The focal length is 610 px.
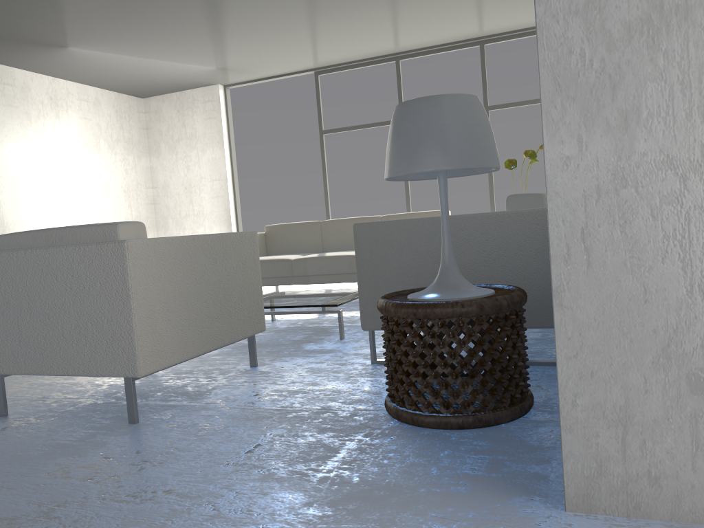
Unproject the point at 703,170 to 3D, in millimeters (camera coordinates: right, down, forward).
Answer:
(598, -159, 1037)

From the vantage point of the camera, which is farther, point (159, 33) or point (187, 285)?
point (159, 33)

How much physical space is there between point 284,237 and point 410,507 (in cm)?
439

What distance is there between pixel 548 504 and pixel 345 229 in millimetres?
4174

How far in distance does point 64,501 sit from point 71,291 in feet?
2.58

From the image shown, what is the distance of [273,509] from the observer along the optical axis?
4.20 ft

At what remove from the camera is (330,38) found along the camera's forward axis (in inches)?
244

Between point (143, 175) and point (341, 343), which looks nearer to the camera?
point (341, 343)

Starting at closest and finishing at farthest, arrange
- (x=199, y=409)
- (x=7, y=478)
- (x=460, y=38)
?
(x=7, y=478) → (x=199, y=409) → (x=460, y=38)

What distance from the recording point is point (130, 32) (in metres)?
5.55

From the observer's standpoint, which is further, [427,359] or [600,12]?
[427,359]

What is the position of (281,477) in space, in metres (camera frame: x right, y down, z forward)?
(-0.17, 0.51, 1.44)

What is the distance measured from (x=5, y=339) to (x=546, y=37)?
6.52 ft

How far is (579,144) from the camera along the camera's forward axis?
1.11m

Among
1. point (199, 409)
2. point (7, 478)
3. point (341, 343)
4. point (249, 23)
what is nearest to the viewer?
point (7, 478)

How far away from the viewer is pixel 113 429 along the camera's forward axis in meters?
1.93

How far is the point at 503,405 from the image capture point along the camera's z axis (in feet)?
5.58

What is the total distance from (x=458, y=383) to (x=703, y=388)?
694 mm

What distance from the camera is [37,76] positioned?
259 inches

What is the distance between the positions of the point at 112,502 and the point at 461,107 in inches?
52.4

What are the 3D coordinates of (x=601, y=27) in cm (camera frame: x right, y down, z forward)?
(44, -42, 108)

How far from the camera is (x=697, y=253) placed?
3.45 feet

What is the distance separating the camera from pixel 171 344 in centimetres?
207
